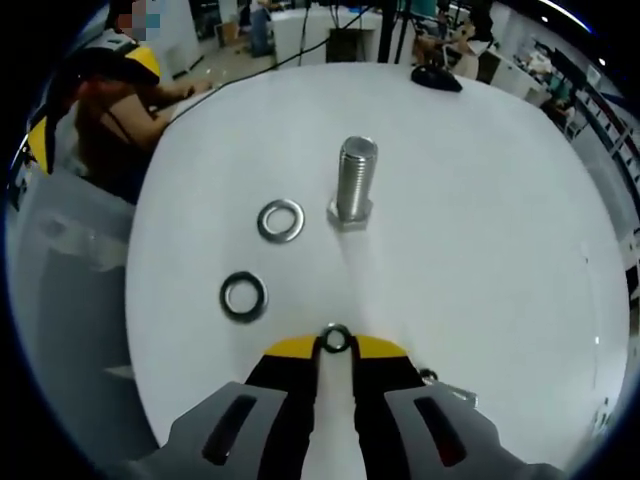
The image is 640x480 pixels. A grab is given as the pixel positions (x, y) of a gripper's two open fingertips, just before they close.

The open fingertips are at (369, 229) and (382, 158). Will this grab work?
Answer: Yes

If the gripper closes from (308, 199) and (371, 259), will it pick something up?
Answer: No

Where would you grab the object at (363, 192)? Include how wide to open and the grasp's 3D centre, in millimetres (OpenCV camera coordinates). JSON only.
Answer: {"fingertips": [[327, 174], [384, 194]], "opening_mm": 37, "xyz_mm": [17, -36, 122]}

